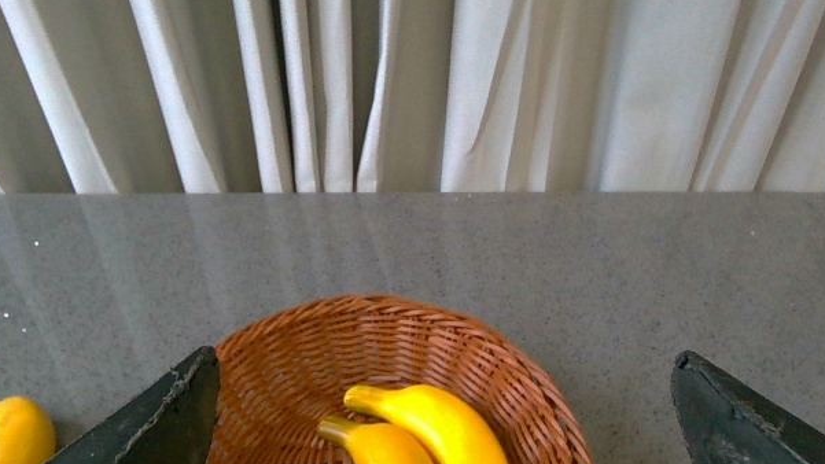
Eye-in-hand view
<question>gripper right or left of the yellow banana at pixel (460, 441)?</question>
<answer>left</answer>
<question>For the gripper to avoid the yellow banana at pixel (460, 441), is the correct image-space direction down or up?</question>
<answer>up</answer>
